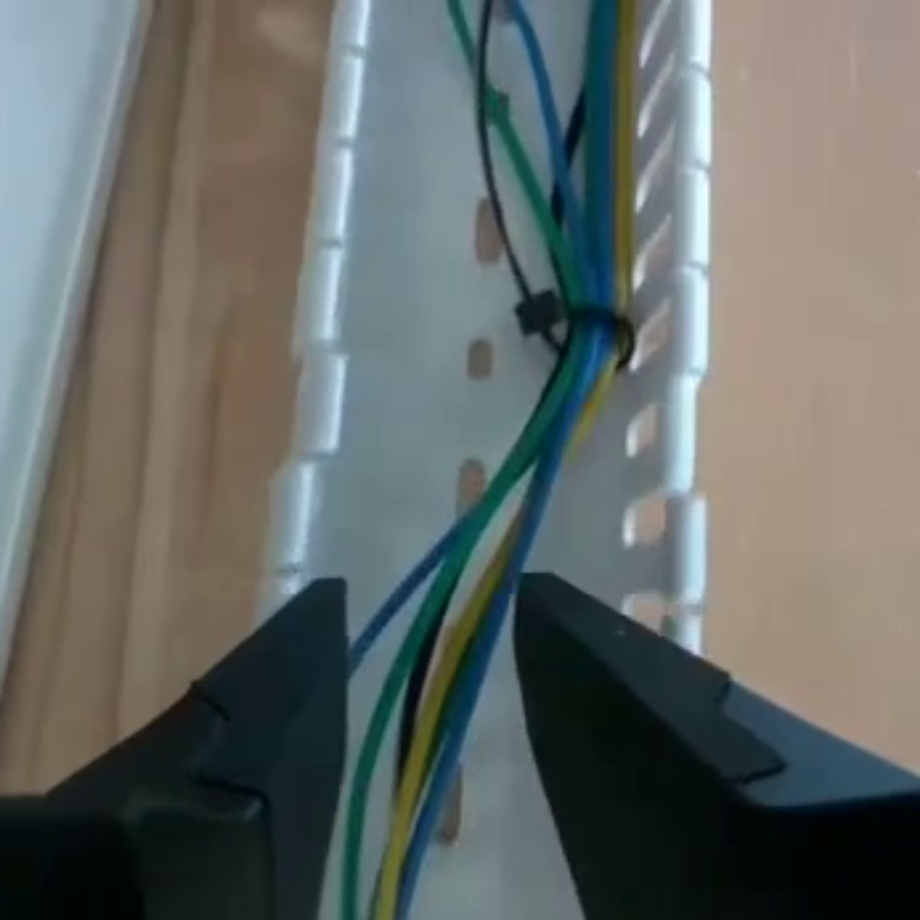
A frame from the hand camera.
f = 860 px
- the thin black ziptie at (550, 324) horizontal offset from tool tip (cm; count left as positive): -1.9
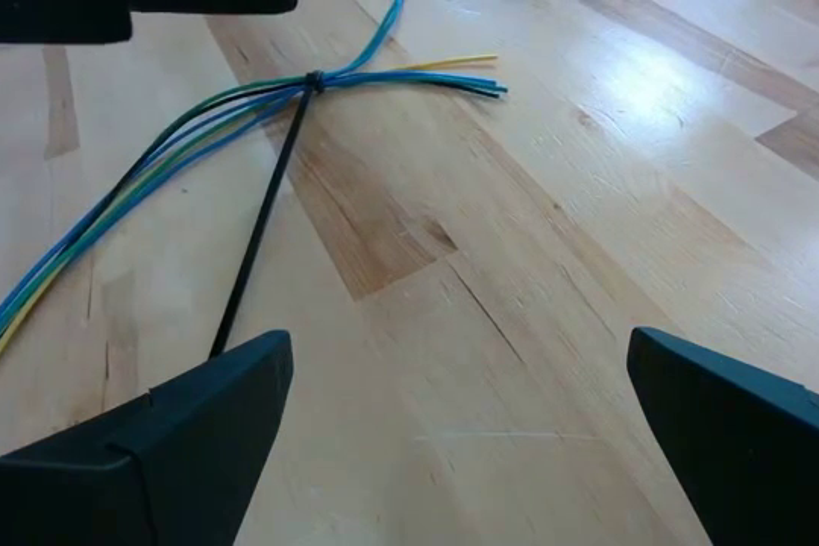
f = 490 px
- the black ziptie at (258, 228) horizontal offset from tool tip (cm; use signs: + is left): 8.6
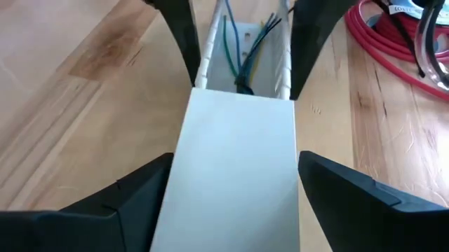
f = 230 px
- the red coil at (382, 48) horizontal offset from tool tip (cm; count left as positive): -13.1
